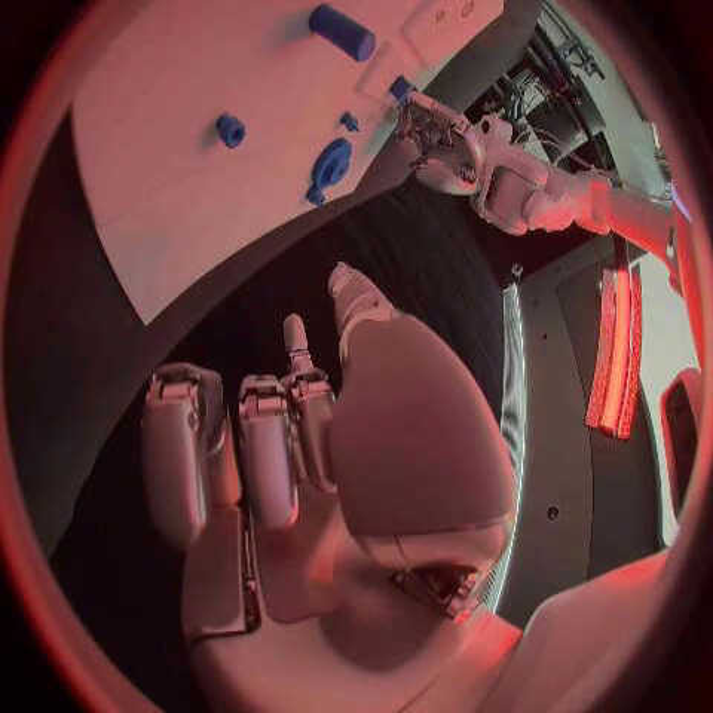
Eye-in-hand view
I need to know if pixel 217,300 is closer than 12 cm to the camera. Nope
